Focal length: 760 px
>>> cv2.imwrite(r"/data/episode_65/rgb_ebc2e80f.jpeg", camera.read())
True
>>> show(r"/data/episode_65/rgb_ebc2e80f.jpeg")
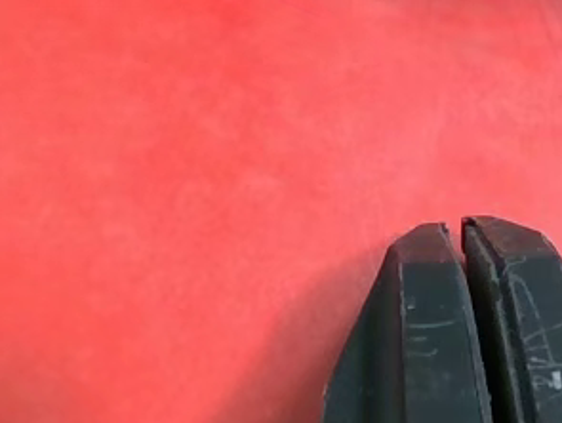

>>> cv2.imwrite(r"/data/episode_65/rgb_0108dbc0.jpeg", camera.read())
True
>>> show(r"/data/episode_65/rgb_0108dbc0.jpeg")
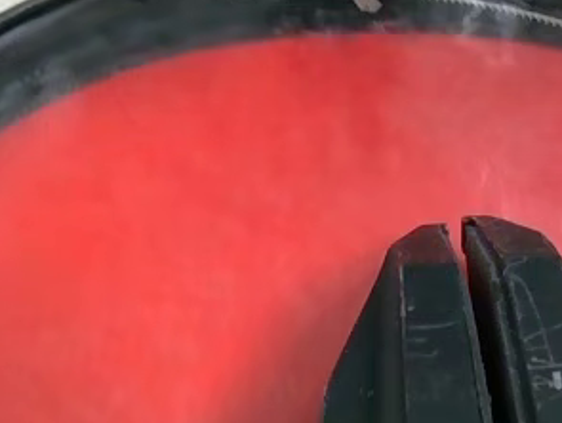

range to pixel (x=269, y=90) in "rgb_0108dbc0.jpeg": 130 millimetres
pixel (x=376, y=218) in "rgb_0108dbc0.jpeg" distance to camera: 114 millimetres
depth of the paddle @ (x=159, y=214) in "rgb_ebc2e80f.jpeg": 111 millimetres
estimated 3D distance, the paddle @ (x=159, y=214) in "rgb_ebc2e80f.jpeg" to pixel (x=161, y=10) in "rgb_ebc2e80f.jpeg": 39 millimetres
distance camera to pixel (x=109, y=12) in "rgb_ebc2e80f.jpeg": 129 millimetres
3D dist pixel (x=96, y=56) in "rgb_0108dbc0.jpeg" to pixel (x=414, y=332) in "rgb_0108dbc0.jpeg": 85 millimetres
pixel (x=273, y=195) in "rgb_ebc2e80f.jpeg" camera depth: 113 millimetres
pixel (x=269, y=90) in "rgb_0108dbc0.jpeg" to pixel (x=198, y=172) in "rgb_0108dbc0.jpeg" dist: 20 millimetres
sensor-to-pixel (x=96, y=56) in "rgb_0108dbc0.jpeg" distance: 132 millimetres
